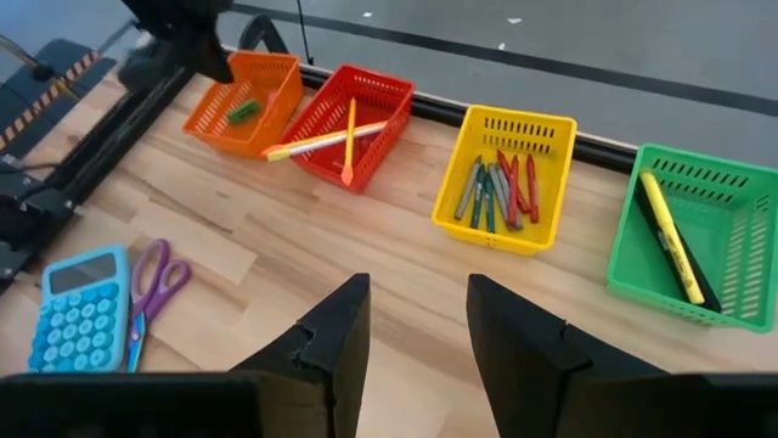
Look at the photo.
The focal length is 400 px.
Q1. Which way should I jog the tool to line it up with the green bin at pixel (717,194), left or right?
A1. right

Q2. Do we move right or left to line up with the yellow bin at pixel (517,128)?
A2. right

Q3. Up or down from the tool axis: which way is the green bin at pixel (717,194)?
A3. down

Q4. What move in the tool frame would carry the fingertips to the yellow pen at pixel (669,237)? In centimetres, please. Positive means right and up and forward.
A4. (24.9, -8.5, 23.5)

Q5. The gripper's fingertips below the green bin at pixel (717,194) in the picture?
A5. Yes

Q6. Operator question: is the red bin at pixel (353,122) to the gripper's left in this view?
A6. Yes

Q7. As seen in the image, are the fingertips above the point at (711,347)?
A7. Yes

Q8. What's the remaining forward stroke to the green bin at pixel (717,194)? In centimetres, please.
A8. 26.7

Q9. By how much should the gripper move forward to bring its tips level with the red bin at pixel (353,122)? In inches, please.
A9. 16.0

